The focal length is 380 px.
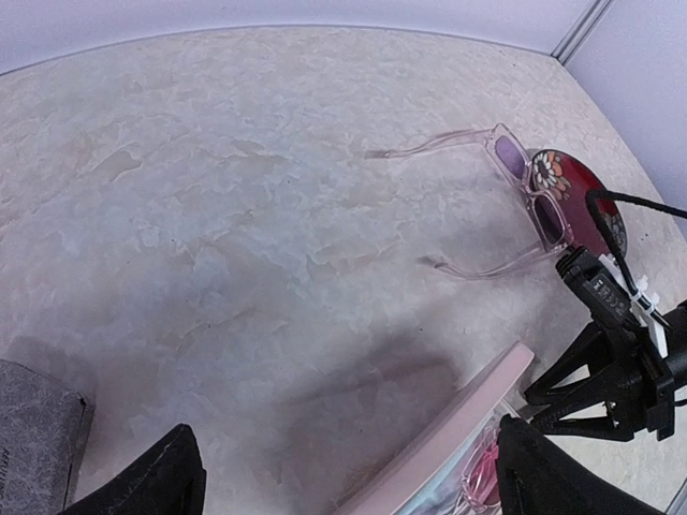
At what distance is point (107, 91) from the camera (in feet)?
0.979

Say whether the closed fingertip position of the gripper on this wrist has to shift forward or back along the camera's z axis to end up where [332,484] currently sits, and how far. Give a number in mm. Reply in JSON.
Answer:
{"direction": "forward", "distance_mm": 111}

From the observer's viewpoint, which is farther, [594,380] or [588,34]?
[588,34]

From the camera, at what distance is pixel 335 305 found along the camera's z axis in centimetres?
26.2

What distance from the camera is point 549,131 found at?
18.14 inches

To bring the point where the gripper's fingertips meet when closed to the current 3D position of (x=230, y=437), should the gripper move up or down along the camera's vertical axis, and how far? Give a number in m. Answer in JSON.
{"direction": "down", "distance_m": 0.057}

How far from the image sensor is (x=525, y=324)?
11.70 inches

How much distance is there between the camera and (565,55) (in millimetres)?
664

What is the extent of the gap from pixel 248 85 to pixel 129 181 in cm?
15.6

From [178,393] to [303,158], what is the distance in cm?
21.0

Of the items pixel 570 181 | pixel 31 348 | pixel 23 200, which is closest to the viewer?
pixel 31 348

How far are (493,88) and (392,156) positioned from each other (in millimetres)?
250

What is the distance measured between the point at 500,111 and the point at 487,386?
0.396m

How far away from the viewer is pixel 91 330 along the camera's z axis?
0.207 metres

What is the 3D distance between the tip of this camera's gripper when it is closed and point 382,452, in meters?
0.150

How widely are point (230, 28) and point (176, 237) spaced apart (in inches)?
11.76

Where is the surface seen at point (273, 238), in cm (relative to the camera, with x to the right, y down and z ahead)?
(-5.2, -1.4, 27.3)

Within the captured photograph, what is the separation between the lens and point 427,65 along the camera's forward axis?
1.460 ft

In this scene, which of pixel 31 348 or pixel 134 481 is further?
pixel 31 348

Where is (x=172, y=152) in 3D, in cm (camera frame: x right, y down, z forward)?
(-14.3, -8.8, 28.5)

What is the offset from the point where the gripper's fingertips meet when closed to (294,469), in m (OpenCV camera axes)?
(-0.032, 0.077, 0.111)

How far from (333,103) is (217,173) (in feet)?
0.475

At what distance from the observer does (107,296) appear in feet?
0.723

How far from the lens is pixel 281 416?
0.218m

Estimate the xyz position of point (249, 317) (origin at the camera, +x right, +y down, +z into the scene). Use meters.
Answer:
(-0.062, 0.039, 0.242)

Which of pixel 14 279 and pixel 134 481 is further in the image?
pixel 14 279

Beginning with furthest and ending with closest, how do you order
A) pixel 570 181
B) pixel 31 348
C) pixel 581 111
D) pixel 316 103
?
1. pixel 581 111
2. pixel 570 181
3. pixel 316 103
4. pixel 31 348
